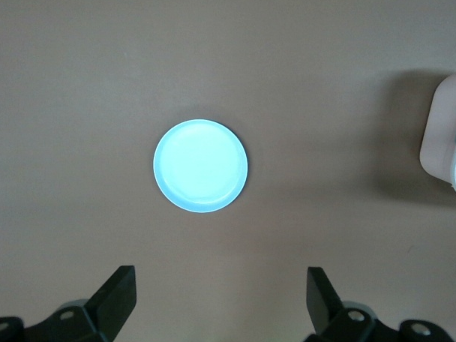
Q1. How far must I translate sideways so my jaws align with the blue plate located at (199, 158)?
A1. About 7.0 centimetres to the left, I think.

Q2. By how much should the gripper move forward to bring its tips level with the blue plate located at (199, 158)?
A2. I'd say 42.7 centimetres.

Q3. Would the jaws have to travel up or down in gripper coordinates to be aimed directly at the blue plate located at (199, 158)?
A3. Shift up.

